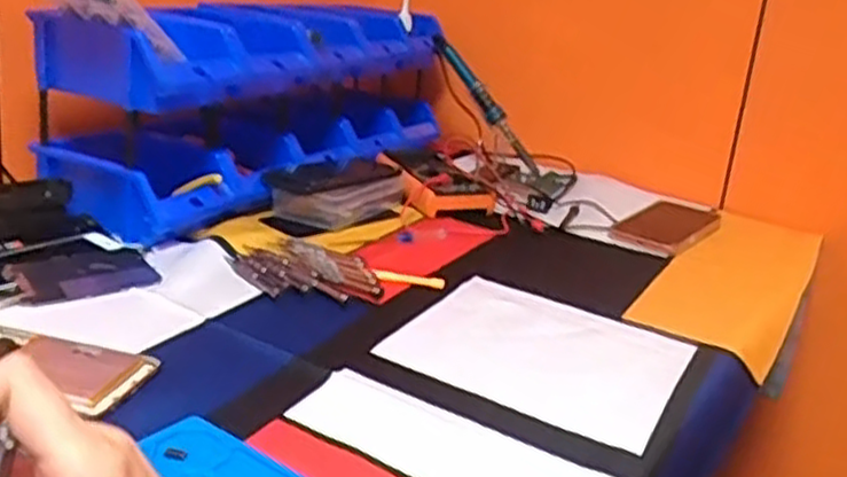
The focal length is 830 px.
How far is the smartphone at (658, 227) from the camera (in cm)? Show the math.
Edge pixels: (610, 236), (719, 216)
Real size parallel to the image plane ≈ 12.9 cm
Size in pixels = √((719 − 610)² + (236 − 216)²) = 111 px
Depth = focal length × real size ÷ size in pixels = 830 × 12.9 ÷ 111 = 96.5 cm
